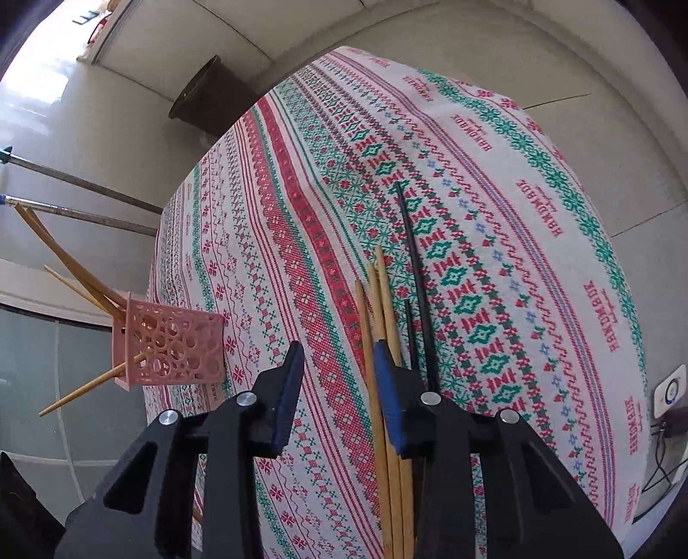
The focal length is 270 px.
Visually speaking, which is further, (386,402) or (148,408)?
(148,408)

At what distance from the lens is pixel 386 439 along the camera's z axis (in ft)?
0.44

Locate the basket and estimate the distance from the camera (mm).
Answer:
[172,351], 186 mm

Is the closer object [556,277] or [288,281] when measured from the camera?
[556,277]

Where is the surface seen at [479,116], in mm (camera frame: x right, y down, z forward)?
(101, -121, 143)

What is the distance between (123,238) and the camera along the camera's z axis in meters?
0.52

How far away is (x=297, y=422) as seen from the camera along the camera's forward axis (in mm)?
173

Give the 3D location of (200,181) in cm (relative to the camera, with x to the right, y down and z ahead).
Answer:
(-20.1, -14.9, 32.5)

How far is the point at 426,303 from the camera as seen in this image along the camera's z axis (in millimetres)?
143

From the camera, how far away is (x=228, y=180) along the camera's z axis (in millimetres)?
275

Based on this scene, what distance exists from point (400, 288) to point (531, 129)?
0.488 feet

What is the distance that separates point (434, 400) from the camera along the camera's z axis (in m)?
0.07

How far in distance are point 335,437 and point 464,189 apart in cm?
17.9

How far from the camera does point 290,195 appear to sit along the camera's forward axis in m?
0.20

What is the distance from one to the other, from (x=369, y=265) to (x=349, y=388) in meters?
0.08

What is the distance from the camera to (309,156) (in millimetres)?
205

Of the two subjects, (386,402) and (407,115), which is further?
(407,115)

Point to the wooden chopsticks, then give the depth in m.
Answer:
(376, 310), 0.156 m

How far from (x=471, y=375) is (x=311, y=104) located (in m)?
0.28
